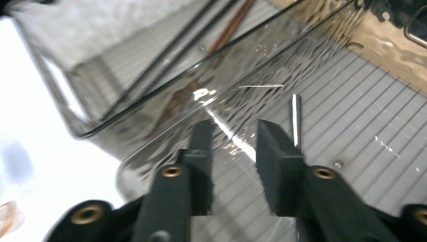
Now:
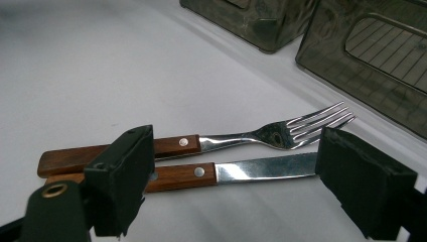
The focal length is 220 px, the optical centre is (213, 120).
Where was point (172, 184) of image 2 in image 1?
out of view
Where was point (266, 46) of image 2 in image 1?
out of view
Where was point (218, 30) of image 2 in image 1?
out of view
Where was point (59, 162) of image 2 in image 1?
out of view
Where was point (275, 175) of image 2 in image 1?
out of view
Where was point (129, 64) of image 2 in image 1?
out of view
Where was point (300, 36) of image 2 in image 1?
out of view
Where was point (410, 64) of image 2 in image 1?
out of view
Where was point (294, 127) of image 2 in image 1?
out of view
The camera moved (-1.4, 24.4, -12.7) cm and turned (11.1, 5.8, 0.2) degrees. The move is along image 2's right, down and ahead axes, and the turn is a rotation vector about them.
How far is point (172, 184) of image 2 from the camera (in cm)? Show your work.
Same point in image 1: out of view, so can't triangulate
Estimated depth ≈ 12.5 cm
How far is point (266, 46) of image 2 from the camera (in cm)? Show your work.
Same point in image 1: out of view, so can't triangulate
Estimated depth ≈ 21.2 cm
